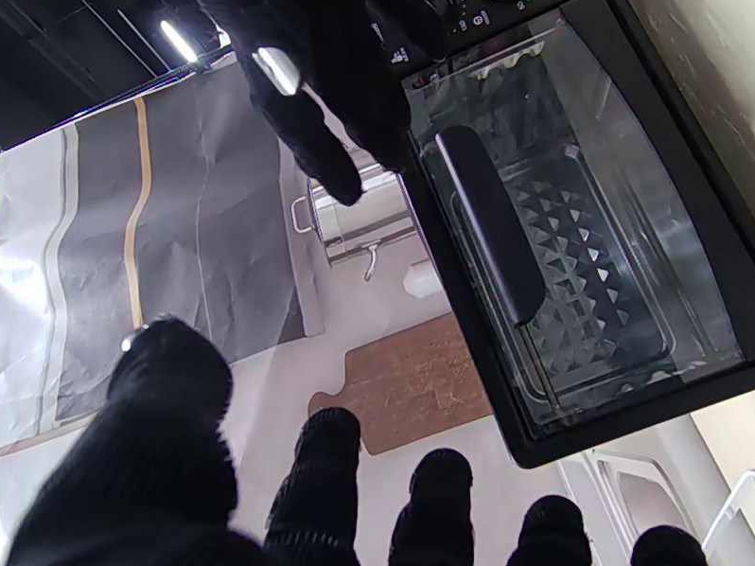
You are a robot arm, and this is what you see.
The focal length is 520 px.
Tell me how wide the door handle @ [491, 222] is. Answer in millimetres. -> 28 mm.
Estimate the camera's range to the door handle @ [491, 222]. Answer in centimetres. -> 30.5 cm.
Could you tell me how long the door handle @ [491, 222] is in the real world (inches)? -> 5.0 in.
